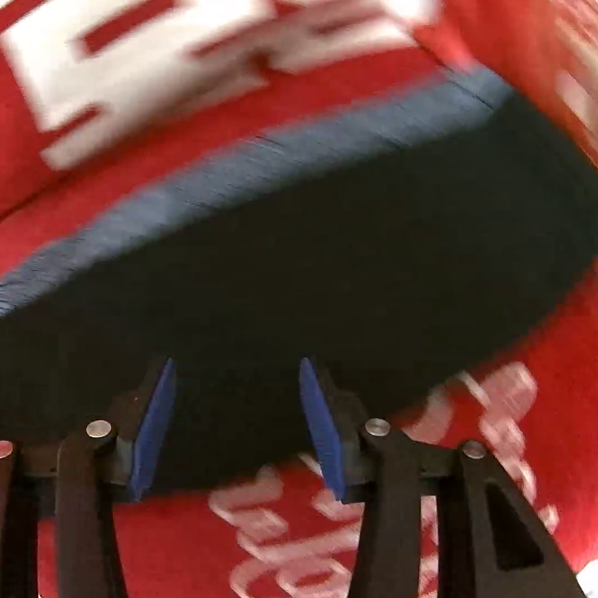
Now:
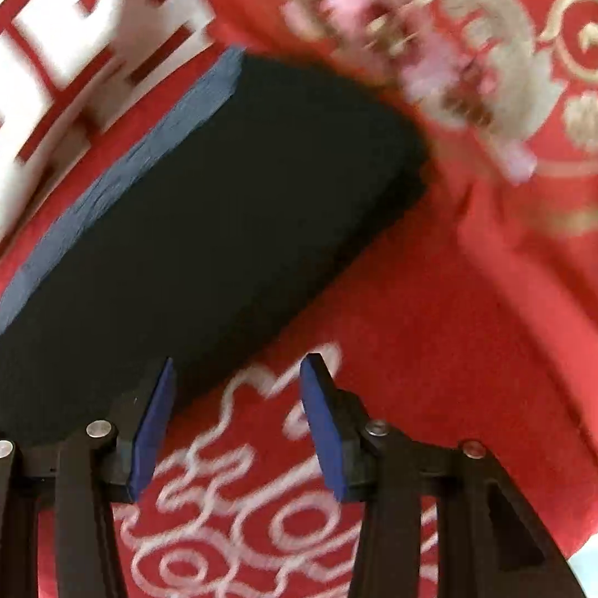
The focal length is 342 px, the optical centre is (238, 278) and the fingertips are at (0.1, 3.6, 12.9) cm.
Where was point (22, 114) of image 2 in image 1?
[218, 8]
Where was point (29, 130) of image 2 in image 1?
[217, 28]
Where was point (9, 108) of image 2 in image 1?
out of view
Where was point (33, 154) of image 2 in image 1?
[210, 56]
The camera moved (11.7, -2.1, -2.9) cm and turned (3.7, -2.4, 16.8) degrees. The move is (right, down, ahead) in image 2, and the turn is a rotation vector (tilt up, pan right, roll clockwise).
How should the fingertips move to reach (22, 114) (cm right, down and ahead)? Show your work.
Match in image 1: (218, 8)
Lens distortion: too large to triangulate
Depth ~ 20.7 cm
Right of the camera ~ -17.0 cm
Down from the camera ~ -12.9 cm
From the fingertips = (right, down, depth) - fingertips = (-17.0, -12.9, 20.7) - (0.1, 3.6, 12.9) = (-17.1, -16.5, 7.8) cm
Between the fingers? no
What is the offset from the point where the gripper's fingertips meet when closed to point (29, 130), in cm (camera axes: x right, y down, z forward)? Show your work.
Match in image 1: (217, 28)
Lens distortion: too large to triangulate
Depth ~ 21.5 cm
Right of the camera ~ -16.7 cm
Down from the camera ~ -11.7 cm
From the fingertips = (right, down, depth) - fingertips = (-16.7, -11.7, 21.5) - (0.1, 3.6, 12.9) = (-16.8, -15.3, 8.6) cm
Between the fingers? no
